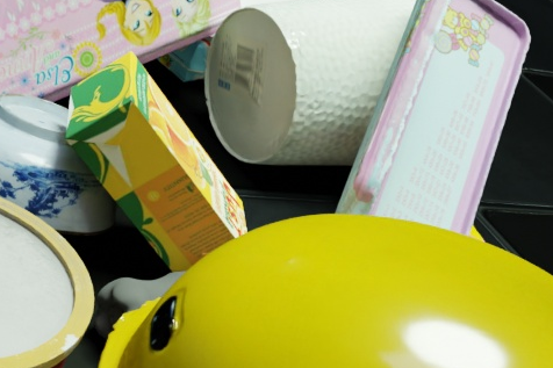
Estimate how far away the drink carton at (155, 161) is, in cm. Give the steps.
Edges: (84, 78), (212, 250)
True size ≈ 11.5 cm
Size in pixels = sqrt((212 - 84)^2 + (250 - 78)^2) = 214 px
Focal length ≈ 1070 px
Distance = focal length * true size / size in pixels = 1070 * 11.5 / 214 = 57.5 cm
